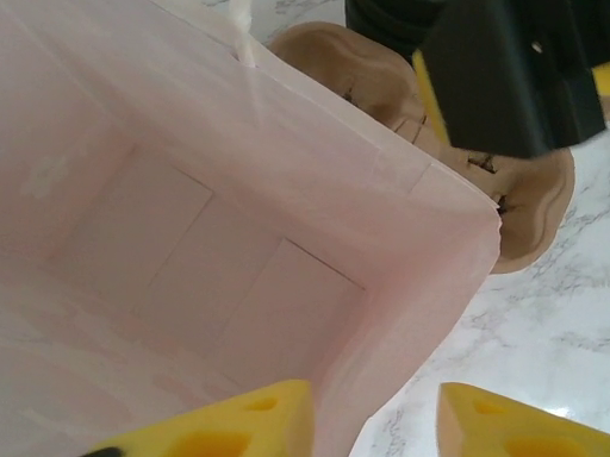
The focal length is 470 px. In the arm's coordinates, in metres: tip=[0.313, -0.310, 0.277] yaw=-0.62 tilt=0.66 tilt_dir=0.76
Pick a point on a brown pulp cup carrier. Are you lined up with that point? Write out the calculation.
Brown pulp cup carrier: at (531, 191)
Where the gripper would land if lowered vertically: (327, 344)
Error right in the image: about 0.134 m
Error up in the image: about 0.108 m
Image right, in the arm's axes = (cos(yaw), sin(yaw)) = (cos(-0.62), sin(-0.62)) = (0.814, -0.581)
Image up, in the arm's axes = (-sin(yaw), cos(yaw)) = (0.581, 0.814)
Move = error right * image right + error up * image up = 0.134 * (0.814, -0.581) + 0.108 * (0.581, 0.814) = (0.172, 0.010) m
Target = tip + move = (0.313, -0.310) + (0.172, 0.010) = (0.485, -0.300) m
Length of the move = sqrt(0.172^2 + 0.010^2) = 0.172 m
Lined up (within 0.02 m)? 0.172 >= 0.02, so no
